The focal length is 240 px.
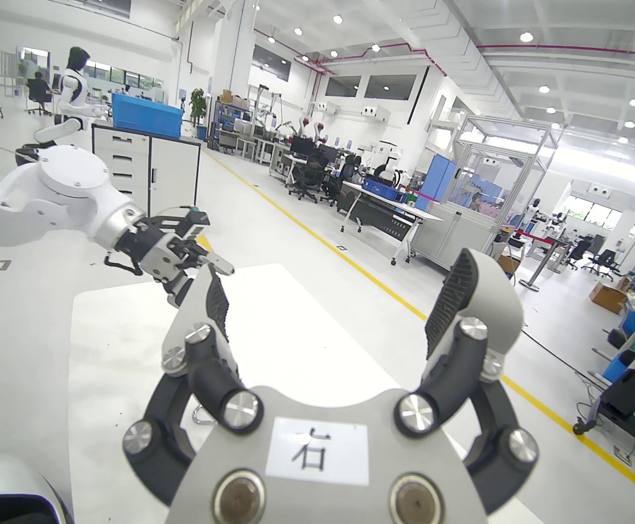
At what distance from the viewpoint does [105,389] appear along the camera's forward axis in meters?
0.405

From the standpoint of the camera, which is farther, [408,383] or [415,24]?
[415,24]

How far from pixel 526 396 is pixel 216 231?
11.206 feet

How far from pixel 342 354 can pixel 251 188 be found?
16.999ft

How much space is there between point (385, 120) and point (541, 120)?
146.74 inches

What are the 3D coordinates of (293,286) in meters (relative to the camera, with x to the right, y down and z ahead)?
(-0.090, 0.113, 0.848)

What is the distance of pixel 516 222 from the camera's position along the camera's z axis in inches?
127.26

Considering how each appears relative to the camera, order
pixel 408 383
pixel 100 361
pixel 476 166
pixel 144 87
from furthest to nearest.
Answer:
pixel 144 87 > pixel 476 166 > pixel 408 383 > pixel 100 361

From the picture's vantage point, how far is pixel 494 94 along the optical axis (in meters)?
4.977

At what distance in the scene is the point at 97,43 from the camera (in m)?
4.726

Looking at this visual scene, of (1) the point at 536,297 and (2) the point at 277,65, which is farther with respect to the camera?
(2) the point at 277,65

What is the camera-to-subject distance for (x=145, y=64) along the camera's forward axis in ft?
18.303

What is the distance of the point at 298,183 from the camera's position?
5.988 m

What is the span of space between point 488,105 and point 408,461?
781.7 centimetres

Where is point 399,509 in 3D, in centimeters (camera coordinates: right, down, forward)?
(1.6, 5.0, 4.3)

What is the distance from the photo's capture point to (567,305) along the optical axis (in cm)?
344.8

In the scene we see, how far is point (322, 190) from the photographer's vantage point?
6.246m

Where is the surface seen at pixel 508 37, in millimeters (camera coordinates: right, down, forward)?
(3338, -3865, 3716)

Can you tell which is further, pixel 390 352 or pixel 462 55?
pixel 462 55

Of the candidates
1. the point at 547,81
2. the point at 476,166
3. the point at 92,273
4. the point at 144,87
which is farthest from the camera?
the point at 144,87

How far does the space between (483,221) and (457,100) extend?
5.038m

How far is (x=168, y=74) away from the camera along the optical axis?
5.970 metres

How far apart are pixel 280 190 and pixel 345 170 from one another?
1.613 metres
